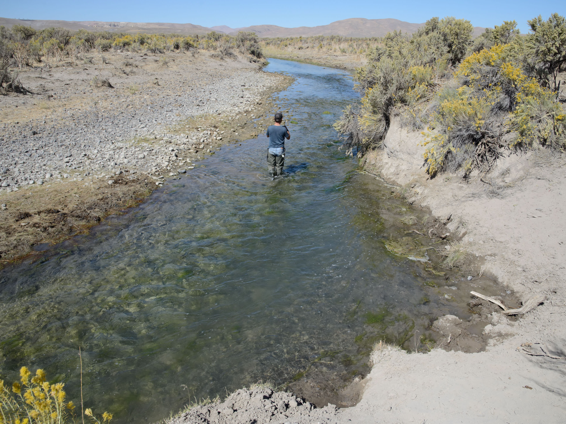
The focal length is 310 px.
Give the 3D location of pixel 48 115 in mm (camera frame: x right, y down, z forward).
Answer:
(-8938, -3686, 12251)

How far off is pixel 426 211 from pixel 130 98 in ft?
49.4

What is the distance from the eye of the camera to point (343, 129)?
37.1 feet

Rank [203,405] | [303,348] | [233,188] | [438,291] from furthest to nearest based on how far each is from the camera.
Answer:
[233,188], [438,291], [303,348], [203,405]

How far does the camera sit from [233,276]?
5.34m

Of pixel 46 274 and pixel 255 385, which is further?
pixel 46 274

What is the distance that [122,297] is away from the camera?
4.85m

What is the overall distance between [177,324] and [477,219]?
226 inches

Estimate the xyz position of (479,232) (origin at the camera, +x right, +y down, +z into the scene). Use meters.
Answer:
(3.73, 0.39, 5.75)

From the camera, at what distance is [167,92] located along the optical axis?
17679mm

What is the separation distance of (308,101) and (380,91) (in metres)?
10.6

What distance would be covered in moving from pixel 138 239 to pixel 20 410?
395 cm

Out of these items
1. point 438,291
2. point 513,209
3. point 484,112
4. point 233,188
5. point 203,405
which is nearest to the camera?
point 203,405

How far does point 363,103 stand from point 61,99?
1348 cm

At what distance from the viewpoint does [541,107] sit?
249 inches

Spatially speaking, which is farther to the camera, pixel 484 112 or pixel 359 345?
pixel 484 112

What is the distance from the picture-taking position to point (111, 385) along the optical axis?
11.8 feet

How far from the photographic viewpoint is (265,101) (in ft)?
62.0

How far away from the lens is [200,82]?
21.4m

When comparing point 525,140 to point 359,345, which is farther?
point 525,140

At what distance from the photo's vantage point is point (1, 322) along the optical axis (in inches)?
174

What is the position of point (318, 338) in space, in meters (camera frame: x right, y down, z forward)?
(0.48, 1.70, 4.16)

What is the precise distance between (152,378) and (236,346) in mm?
1009
